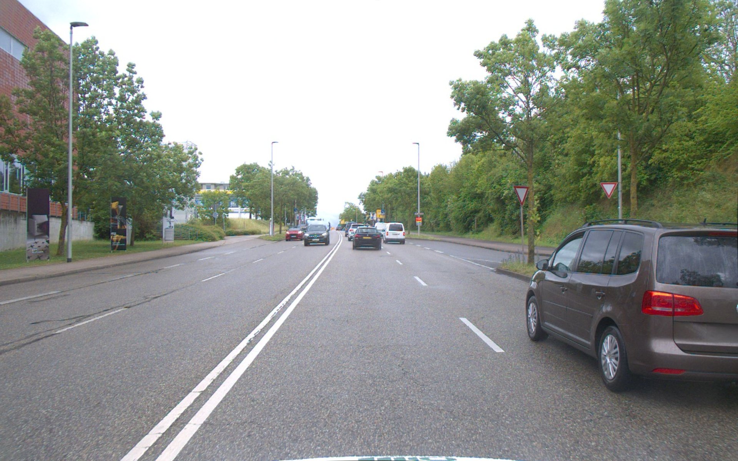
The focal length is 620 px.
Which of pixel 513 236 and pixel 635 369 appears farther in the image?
pixel 513 236

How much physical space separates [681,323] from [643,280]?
2.49ft

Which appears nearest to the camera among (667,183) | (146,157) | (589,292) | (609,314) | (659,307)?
(659,307)

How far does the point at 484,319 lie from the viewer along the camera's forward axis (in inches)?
424

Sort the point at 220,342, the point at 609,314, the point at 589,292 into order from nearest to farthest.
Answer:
the point at 609,314 → the point at 589,292 → the point at 220,342

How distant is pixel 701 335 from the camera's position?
4863 millimetres

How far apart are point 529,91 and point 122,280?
1490 cm

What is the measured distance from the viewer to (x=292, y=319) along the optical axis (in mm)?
10456

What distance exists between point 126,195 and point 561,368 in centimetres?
3727

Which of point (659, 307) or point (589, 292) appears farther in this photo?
point (589, 292)

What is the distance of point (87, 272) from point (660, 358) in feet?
78.4

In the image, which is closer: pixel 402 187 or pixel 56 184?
pixel 56 184

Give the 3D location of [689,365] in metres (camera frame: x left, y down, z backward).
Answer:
(-2.49, 1.05, -4.91)

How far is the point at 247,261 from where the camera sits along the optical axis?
28.7 m

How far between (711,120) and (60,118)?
30790mm

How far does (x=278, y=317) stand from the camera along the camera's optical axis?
10.7m

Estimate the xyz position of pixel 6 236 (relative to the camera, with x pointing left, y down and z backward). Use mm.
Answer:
(21702, 522, -36552)

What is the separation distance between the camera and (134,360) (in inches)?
289

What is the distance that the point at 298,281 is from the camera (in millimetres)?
17562

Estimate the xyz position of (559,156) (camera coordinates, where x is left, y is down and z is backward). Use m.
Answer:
(-12.07, -4.38, -40.73)

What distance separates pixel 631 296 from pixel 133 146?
32.9m

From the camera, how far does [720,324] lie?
15.7ft

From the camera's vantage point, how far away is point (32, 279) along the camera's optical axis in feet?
68.8
